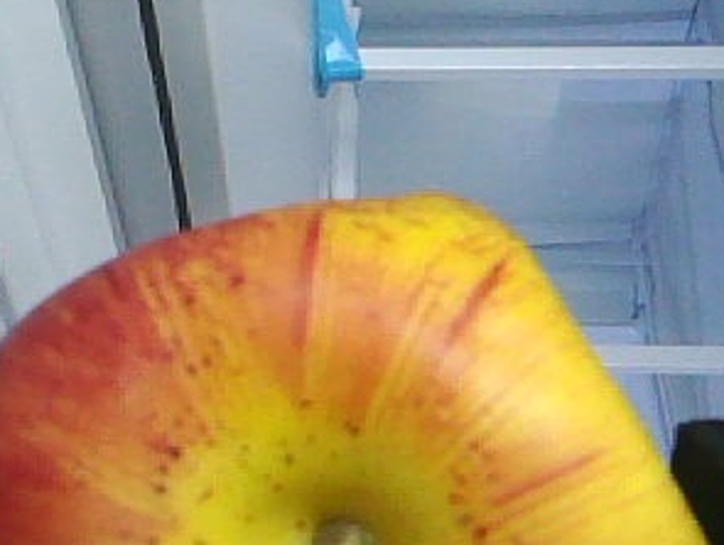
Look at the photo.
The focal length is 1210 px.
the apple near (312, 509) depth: 0.10 m
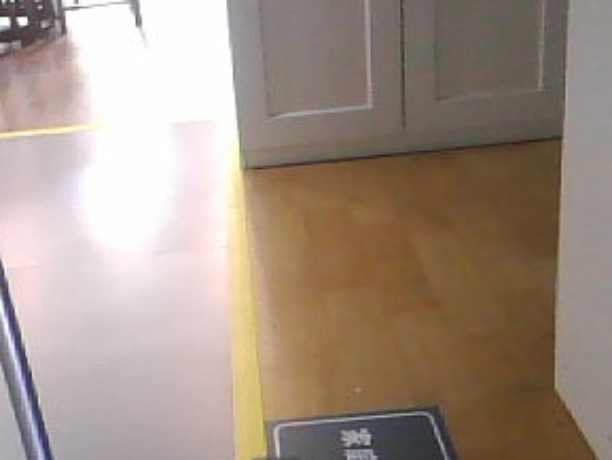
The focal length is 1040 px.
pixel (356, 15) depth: 2.87 m
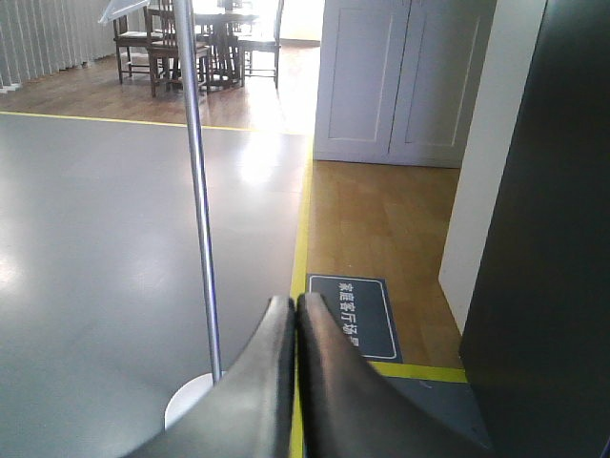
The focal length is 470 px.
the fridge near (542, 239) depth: 0.96 m
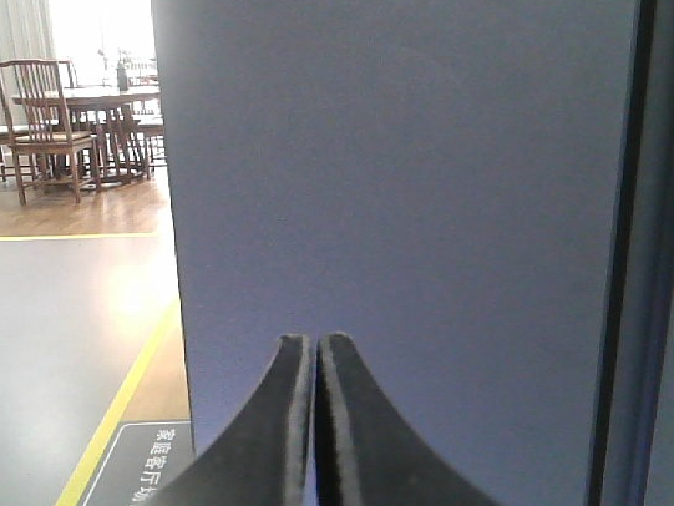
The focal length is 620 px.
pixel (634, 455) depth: 0.59 m
